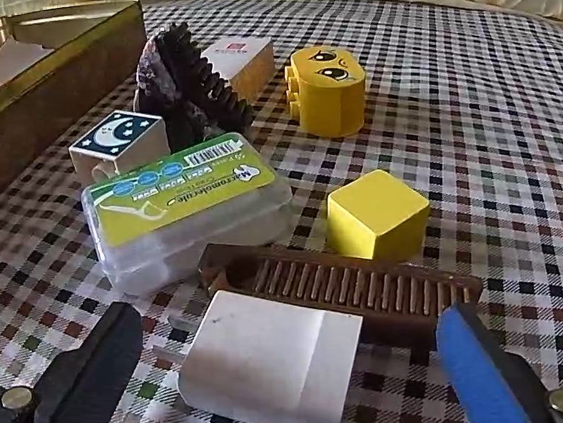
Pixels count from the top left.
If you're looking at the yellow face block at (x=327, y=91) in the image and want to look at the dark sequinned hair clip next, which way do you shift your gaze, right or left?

left

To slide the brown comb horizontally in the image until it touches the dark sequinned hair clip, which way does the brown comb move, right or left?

left

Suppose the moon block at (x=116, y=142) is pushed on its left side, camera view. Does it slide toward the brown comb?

yes

